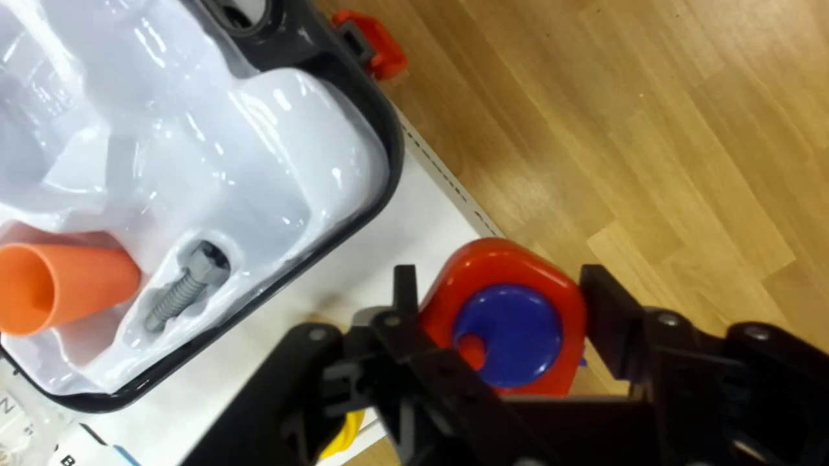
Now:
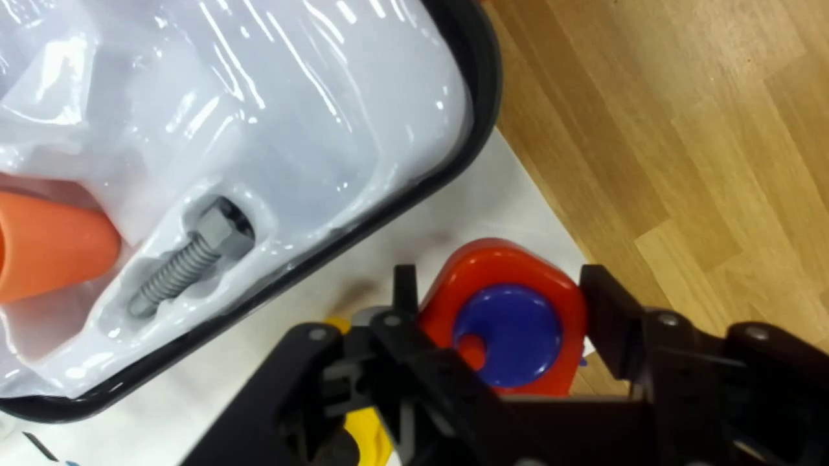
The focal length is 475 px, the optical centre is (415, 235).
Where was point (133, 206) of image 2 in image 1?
[145, 247]
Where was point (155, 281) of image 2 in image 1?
[161, 305]
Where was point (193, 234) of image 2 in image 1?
[186, 269]
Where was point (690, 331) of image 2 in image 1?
on the gripper
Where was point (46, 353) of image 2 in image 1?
[89, 360]
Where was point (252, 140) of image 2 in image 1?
[227, 196]
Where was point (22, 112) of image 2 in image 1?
[61, 185]
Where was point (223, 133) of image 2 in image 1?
[207, 188]
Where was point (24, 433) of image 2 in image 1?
[80, 424]
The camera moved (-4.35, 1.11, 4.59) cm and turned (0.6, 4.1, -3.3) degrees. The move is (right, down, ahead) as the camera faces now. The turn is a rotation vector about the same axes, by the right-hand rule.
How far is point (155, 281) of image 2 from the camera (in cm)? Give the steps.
Match in image 1: (161, 305)
Lens distortion: small
Without the rotation = (161, 305) rotated by (-0.6, -4.1, 3.3) degrees = (111, 297)
Parallax in x = 111 − 155 = -44 px
Pixels from centre = 111 − 415 = -304 px
Depth = (focal length × move right − pixels from centre × move ahead) / parallax = (475 × (-4.35) − (-304) × 4.59) / (-44) = (-2066.25 − (-1395.36)) / (-44) = -670.89 / (-44) = 15.2 cm
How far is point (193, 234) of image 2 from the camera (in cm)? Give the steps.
Match in image 1: (186, 269)
Lens distortion: small
Without the rotation = (186, 269) rotated by (-0.6, -4.1, 3.3) degrees = (141, 261)
Parallax in x = 141 − 193 = -52 px
Pixels from centre = 141 − 415 = -274 px
Depth = (focal length × move right − pixels from centre × move ahead) / parallax = (475 × (-4.35) − (-274) × 4.59) / (-52) = (-2066.25 − (-1257.66)) / (-52) = -808.59 / (-52) = 15.5 cm
